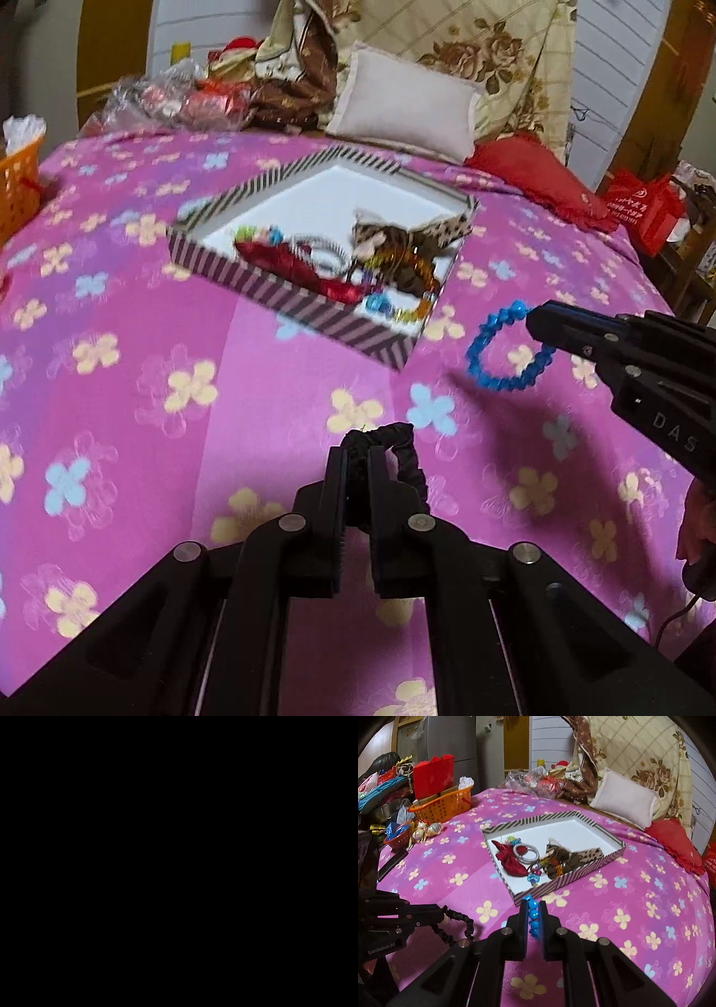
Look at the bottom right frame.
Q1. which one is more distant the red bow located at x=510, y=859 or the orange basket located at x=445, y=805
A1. orange basket

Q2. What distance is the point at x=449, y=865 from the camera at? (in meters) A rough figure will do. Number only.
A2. 0.29

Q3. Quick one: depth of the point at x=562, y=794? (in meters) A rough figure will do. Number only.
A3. 0.79

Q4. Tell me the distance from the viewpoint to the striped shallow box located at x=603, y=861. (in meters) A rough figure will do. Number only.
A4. 0.27

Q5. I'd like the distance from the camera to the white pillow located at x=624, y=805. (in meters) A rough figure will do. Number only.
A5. 0.60

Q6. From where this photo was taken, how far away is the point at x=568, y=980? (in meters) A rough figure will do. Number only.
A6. 0.04

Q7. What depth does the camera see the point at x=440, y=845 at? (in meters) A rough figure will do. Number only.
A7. 0.36

